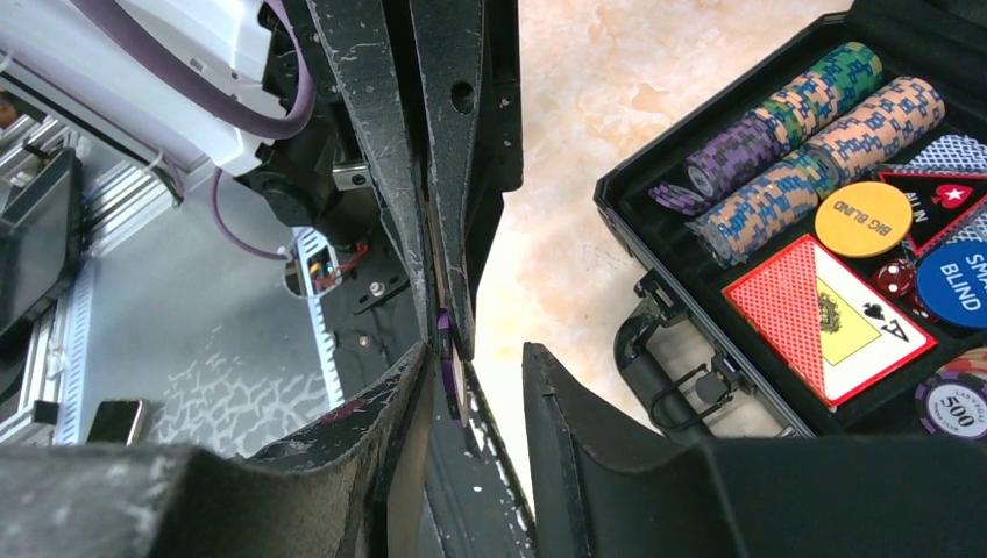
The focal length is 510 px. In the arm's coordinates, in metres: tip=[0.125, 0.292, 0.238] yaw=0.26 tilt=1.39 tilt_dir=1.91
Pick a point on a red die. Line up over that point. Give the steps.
Red die: at (895, 273)
Spot straight below the gripper: (620, 465)
Error right in the picture ≈ 0.175 m
Error up in the picture ≈ 0.089 m
Picture right, in the arm's axes = (cos(yaw), sin(yaw)) = (cos(0.26), sin(0.26)) = (0.966, 0.257)
Picture up, in the arm's axes = (-sin(yaw), cos(yaw)) = (-0.257, 0.966)
Move = error right · picture right + error up · picture up = 0.175 · (0.966, 0.257) + 0.089 · (-0.257, 0.966) = (0.146, 0.131) m
New position = tip + move = (0.125, 0.292) + (0.146, 0.131) = (0.271, 0.423) m
Length of the move = √(0.146² + 0.131²) = 0.196 m
Lined up already (within 0.02 m)? 0.196 ≥ 0.02, so no
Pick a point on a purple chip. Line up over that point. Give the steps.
Purple chip: at (741, 150)
Spot straight below the gripper: (620, 465)
Error right in the picture ≈ 0.114 m
Error up in the picture ≈ 0.188 m
Picture right, in the arm's axes = (cos(yaw), sin(yaw)) = (cos(0.26), sin(0.26)) = (0.966, 0.257)
Picture up, in the arm's axes = (-sin(yaw), cos(yaw)) = (-0.257, 0.966)
Move = error right · picture right + error up · picture up = 0.114 · (0.966, 0.257) + 0.188 · (-0.257, 0.966) = (0.062, 0.211) m
New position = tip + move = (0.125, 0.292) + (0.062, 0.211) = (0.187, 0.503) m
Length of the move = √(0.062² + 0.211²) = 0.220 m
Lined up already (within 0.02 m)? 0.220 ≥ 0.02, so no
